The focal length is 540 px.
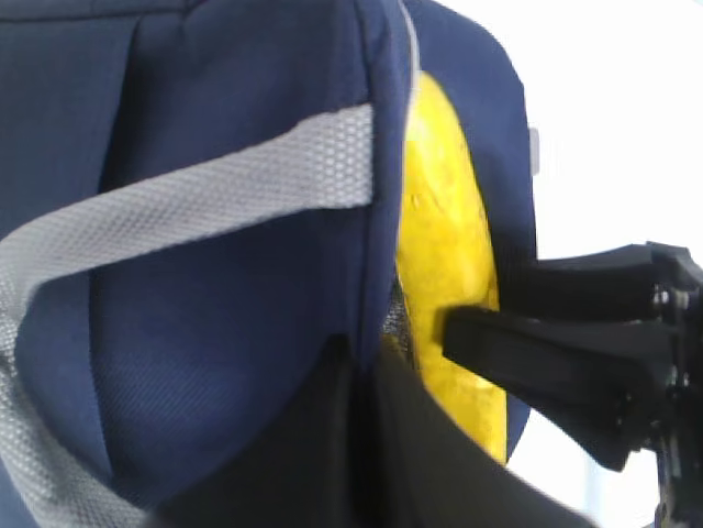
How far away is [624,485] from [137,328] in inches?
23.46

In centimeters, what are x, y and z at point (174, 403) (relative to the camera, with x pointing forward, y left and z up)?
(12.9, 4.2, -3.7)

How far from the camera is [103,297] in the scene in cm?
12.7

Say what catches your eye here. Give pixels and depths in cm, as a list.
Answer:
- fabric [220, 331]: 12.7 cm

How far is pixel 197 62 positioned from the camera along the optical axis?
0.413ft

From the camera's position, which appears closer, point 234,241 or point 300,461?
point 300,461

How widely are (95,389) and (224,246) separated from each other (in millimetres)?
47

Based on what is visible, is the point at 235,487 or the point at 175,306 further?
the point at 175,306

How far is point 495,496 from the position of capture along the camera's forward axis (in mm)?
62

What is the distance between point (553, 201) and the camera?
47.7cm

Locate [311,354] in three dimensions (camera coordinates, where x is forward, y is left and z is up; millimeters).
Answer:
(127, 9, -25)

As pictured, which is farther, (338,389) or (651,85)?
(651,85)

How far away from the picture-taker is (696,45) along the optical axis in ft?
1.944

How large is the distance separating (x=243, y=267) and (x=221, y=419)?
3.8 cm

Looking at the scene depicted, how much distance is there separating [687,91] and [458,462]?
646mm

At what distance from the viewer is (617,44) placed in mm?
515

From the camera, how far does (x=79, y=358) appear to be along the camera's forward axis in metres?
0.129

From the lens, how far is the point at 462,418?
177 mm
